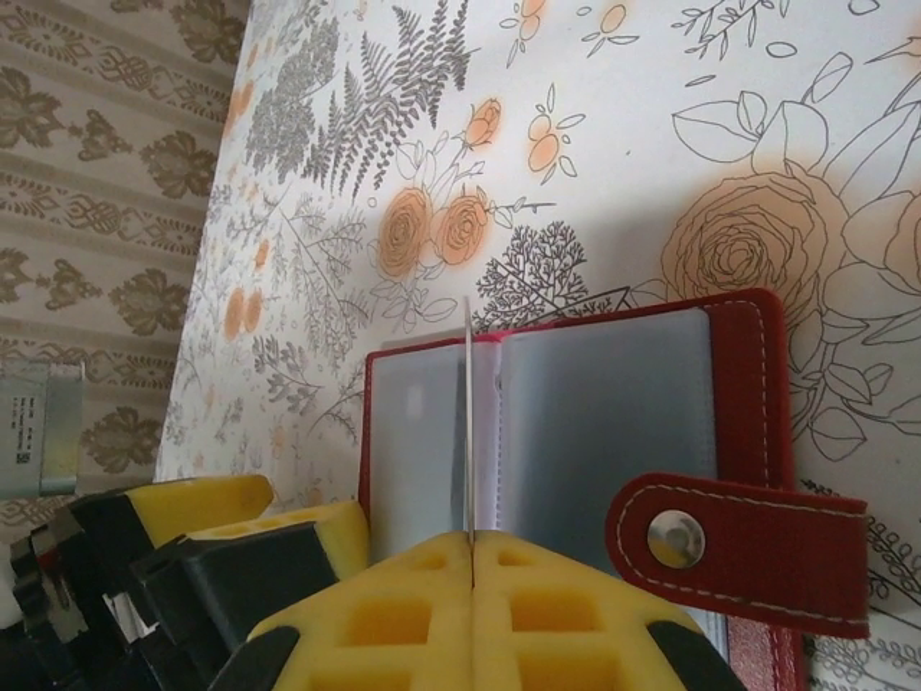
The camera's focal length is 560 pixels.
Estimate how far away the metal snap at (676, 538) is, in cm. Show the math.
Real size ≈ 1.0 cm
Edges: (676, 510), (676, 567)
Apparent size = 567 − 510 = 57 px
Depth = focal length × real size ÷ apparent size = 560 × 1.0 ÷ 57 = 9.8 cm
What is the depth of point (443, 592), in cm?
7.1
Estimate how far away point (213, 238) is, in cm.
48.2
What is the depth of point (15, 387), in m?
0.164
